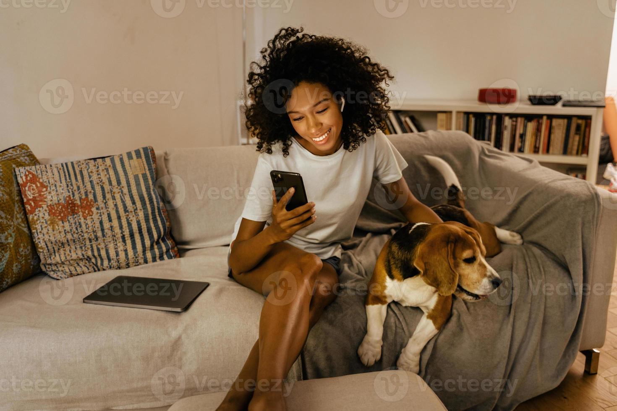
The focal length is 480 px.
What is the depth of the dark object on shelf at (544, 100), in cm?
315.4
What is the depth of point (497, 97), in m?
3.260
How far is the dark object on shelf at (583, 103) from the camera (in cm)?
307.6
